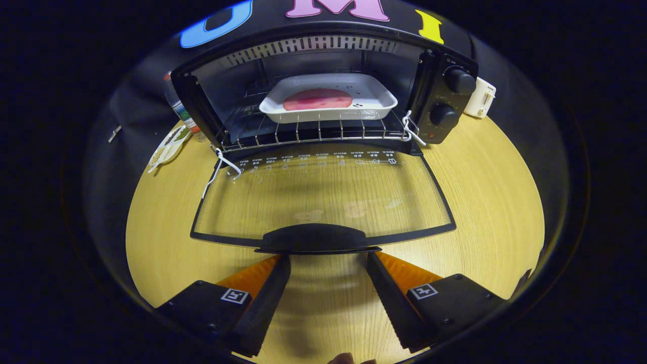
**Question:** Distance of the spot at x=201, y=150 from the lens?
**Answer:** The depth is 10.2in.

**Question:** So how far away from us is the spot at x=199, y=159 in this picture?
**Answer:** It's 9.6in away.

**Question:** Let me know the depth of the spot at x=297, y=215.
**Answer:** That's 6.9in.

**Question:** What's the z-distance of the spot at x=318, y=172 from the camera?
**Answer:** 8.3in from the camera.

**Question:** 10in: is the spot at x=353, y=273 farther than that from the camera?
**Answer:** No.

